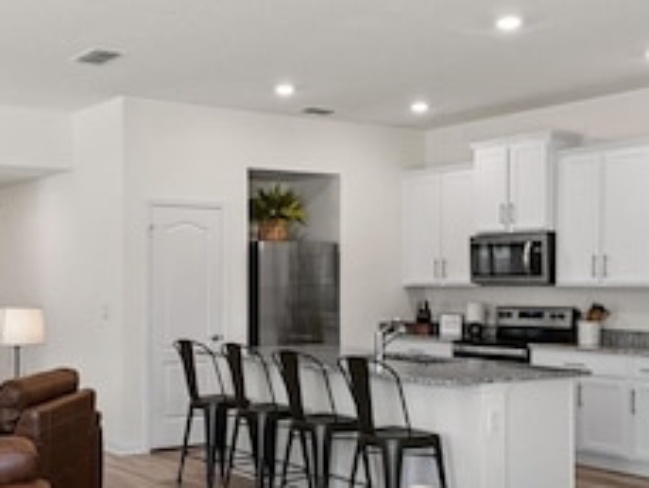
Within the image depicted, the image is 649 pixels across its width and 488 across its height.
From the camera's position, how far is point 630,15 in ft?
17.2

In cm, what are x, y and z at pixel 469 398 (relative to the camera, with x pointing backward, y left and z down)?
(-476, -70, 79)

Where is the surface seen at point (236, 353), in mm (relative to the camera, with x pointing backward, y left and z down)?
(-5481, 557, 671)

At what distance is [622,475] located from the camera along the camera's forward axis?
6.70 metres

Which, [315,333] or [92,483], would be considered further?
[315,333]

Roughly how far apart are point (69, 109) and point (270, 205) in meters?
1.95

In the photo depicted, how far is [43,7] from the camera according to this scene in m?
4.47

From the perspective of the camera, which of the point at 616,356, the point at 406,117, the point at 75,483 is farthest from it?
the point at 406,117

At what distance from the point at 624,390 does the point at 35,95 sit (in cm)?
471

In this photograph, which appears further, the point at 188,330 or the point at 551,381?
the point at 188,330

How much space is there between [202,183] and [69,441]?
10.1 feet

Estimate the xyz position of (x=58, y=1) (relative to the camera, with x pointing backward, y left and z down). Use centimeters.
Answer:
(-440, 135, -122)

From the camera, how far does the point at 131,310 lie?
6745 mm

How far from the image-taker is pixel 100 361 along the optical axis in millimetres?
6876

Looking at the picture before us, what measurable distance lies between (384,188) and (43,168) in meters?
3.12

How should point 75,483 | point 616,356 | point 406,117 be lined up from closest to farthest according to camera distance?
point 75,483 < point 616,356 < point 406,117

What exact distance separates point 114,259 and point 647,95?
418cm

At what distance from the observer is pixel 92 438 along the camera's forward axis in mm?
4937

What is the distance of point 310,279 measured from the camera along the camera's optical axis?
788cm

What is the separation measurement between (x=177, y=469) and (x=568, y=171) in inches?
146

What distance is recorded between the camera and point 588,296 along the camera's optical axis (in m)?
7.62

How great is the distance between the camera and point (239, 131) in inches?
296

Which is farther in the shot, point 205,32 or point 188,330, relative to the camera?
point 188,330
